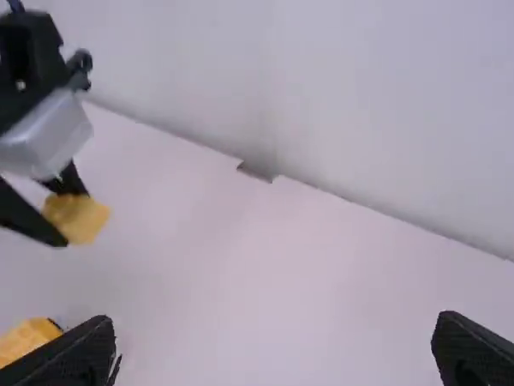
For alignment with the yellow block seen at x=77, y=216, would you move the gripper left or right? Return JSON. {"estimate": "left"}
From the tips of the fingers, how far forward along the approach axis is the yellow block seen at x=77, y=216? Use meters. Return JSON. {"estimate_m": 0.144}
